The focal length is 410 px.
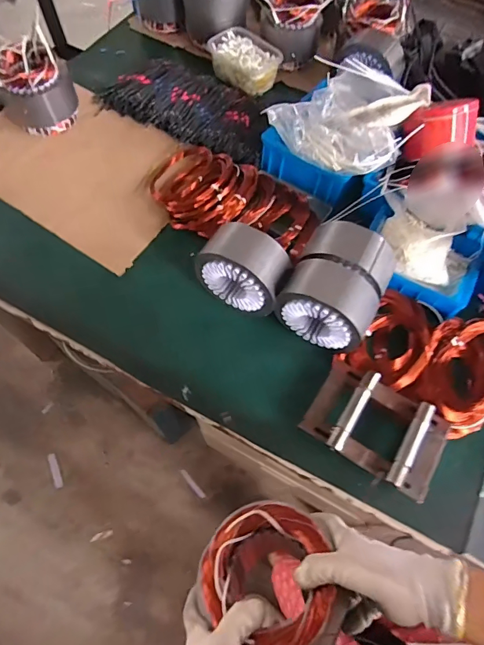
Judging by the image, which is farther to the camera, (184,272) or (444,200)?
(184,272)

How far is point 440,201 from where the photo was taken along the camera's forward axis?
71.7cm

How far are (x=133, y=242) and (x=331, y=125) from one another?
0.444 meters

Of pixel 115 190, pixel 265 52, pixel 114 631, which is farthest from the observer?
pixel 114 631

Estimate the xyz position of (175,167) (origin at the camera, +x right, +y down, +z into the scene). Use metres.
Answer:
(-0.142, -0.330, 0.879)

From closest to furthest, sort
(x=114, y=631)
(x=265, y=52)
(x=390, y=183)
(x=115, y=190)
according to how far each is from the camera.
1. (x=390, y=183)
2. (x=115, y=190)
3. (x=265, y=52)
4. (x=114, y=631)

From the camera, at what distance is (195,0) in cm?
104.1

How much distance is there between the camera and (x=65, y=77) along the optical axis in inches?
35.46

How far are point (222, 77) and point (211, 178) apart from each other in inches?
14.22

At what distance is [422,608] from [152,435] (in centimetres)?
118.0

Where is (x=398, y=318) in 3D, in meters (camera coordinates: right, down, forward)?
(0.273, -0.007, 0.725)

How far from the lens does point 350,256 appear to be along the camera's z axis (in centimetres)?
64.9

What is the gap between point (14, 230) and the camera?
2.568 ft

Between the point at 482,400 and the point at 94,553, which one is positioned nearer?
the point at 482,400

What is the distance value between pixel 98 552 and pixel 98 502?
0.469 ft

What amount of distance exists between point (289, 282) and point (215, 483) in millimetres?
945

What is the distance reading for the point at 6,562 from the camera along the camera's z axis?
1264 millimetres

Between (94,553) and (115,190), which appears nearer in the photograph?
(115,190)

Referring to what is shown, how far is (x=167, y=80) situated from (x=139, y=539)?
4.274ft

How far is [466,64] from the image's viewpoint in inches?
39.55

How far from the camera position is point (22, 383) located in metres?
1.516

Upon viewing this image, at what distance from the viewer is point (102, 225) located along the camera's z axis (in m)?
0.847

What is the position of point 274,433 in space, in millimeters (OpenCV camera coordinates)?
(61, 206, 768)
